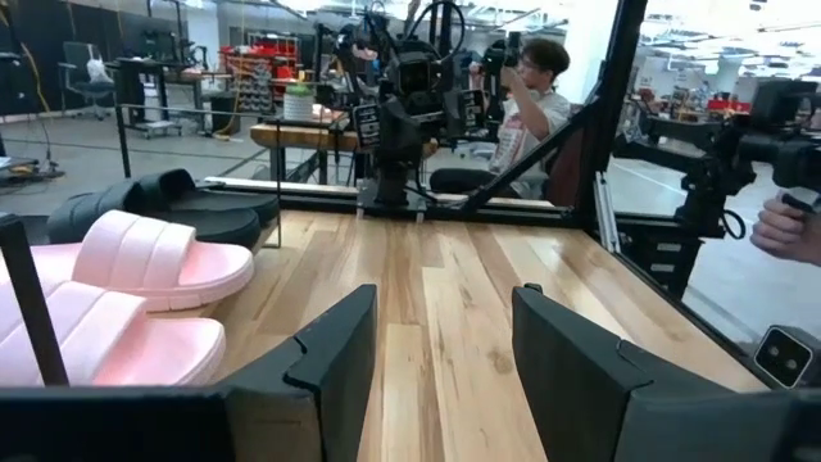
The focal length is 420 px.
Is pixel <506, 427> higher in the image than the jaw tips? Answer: no
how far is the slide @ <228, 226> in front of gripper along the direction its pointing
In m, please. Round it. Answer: 0.33 meters
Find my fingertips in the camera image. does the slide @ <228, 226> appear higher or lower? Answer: higher
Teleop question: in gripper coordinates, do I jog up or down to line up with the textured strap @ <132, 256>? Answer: down
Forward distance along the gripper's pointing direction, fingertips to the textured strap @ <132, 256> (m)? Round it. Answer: 0.21 meters
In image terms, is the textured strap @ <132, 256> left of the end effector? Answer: yes
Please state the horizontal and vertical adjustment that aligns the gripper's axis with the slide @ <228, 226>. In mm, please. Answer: 213 millimeters to the left, then 90 millimeters down
